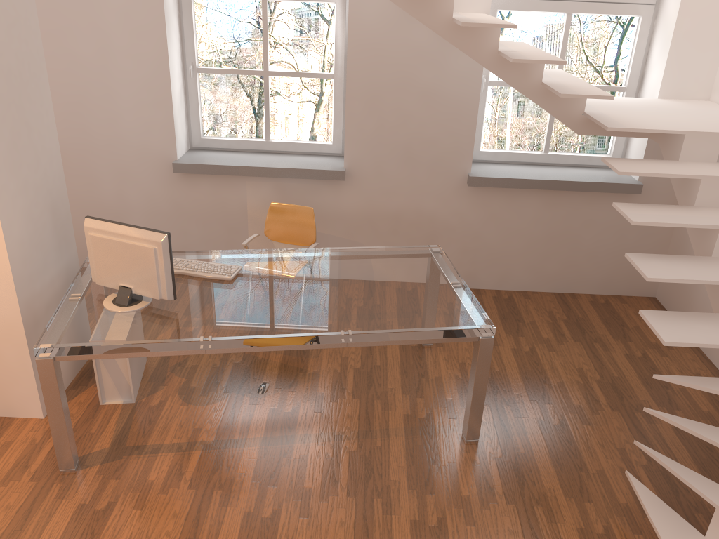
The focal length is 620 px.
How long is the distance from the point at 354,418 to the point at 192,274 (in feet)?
4.15

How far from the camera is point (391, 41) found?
176 inches

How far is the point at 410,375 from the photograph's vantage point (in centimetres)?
409

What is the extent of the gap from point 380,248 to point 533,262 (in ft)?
5.55

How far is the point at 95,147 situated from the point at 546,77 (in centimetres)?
338

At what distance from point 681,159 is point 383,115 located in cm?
206

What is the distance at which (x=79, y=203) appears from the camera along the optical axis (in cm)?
504

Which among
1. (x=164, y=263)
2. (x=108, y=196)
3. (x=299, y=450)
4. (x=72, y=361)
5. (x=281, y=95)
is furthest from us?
(x=281, y=95)

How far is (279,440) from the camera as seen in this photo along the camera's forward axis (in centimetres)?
347

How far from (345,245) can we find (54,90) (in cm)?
250

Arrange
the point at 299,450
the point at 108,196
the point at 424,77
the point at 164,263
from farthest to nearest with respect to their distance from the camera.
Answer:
the point at 108,196, the point at 424,77, the point at 299,450, the point at 164,263

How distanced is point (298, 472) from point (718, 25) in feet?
13.5

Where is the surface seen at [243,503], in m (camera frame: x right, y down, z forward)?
(-0.57, 1.15, 3.05)

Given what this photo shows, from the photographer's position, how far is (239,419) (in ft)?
11.9

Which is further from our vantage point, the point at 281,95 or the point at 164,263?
the point at 281,95

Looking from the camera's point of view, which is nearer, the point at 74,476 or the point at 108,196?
the point at 74,476

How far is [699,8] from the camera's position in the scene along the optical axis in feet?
14.2

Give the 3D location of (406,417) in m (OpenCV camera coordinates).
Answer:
(0.28, 0.88, 3.69)

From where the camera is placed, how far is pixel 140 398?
3.76 meters

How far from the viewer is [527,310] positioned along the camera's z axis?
196 inches

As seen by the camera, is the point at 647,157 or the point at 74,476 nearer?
the point at 74,476

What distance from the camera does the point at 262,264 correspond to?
3.78 m

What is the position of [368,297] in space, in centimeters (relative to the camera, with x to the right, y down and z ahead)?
(5, 15, 346)
